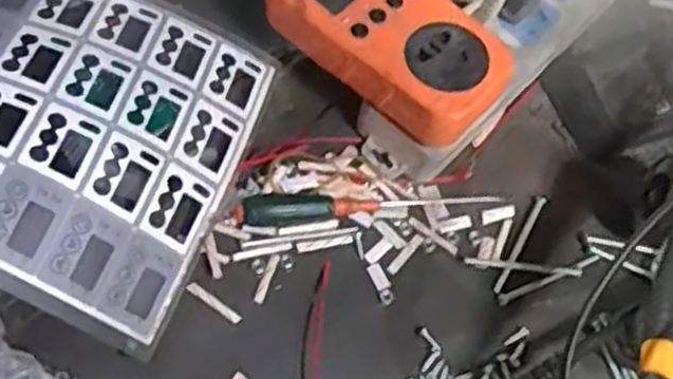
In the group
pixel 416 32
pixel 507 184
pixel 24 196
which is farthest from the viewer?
pixel 507 184

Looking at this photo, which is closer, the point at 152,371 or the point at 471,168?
the point at 152,371

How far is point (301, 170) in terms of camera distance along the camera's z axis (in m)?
0.42

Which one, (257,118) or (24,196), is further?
(257,118)

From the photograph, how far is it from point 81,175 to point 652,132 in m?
0.32

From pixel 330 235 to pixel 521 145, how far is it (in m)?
0.13

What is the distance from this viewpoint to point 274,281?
0.40 metres

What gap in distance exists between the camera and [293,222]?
0.41 metres

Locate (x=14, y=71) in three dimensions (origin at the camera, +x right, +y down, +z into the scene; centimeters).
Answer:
(-15.8, -5.8, 37.2)

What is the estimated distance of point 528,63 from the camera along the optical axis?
441 mm

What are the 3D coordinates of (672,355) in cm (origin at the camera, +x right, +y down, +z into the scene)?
(13.0, 6.4, 30.7)

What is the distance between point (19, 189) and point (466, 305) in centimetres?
22.7

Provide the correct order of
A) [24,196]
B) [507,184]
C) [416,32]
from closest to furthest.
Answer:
[24,196], [416,32], [507,184]

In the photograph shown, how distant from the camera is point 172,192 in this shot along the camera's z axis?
387 millimetres

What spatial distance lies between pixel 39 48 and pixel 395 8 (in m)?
0.18

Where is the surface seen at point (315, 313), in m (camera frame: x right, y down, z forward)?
(-0.011, 0.063, 0.397)

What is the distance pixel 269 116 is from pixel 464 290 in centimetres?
14.2

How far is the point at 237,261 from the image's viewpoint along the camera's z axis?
401 mm

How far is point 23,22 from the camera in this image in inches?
15.40

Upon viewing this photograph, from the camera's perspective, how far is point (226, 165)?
41.2cm

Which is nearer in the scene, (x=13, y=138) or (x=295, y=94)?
(x=13, y=138)

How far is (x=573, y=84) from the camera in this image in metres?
0.46
